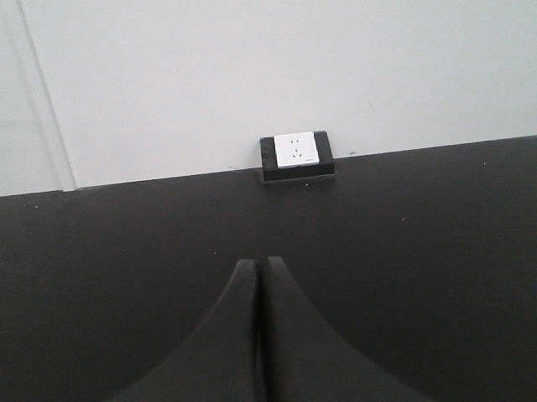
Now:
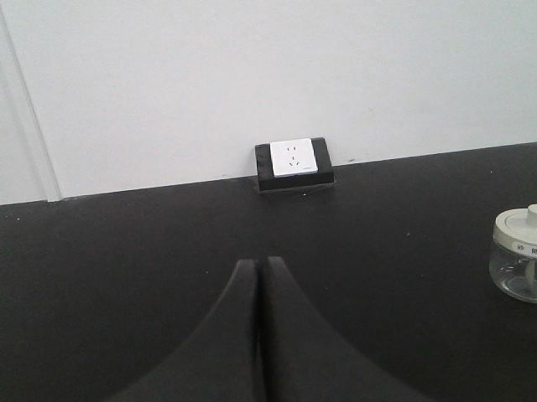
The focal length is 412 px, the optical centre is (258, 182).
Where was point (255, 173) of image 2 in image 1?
[260, 165]
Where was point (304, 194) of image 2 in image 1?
[307, 184]
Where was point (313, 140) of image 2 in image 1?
[315, 133]
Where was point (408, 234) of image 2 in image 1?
[403, 221]
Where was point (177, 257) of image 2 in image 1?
[185, 242]
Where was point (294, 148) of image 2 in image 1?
[297, 141]
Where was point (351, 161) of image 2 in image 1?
[352, 153]
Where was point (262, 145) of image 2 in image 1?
[266, 138]
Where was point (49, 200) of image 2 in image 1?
[64, 190]
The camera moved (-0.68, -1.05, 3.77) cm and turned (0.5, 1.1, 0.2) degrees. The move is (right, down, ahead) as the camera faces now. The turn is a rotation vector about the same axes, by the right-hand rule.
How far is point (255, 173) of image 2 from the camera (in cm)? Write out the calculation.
Match in image 1: (260, 165)
Lens distortion: small
With the camera's turn undone = (260, 165) rotated by (-0.5, -1.1, -0.2) degrees = (252, 169)
Disparity in y = 169 - 173 = -4 px, too small to triangulate
Depth ≈ 88.1 cm
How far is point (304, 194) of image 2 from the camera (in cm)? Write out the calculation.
Match in image 1: (307, 184)
Lens distortion: small
With the camera's turn undone = (307, 184) rotated by (-0.5, -1.1, -0.2) degrees = (299, 187)
Disparity in y = 187 - 194 = -7 px, too small to triangulate
Depth ≈ 76.0 cm
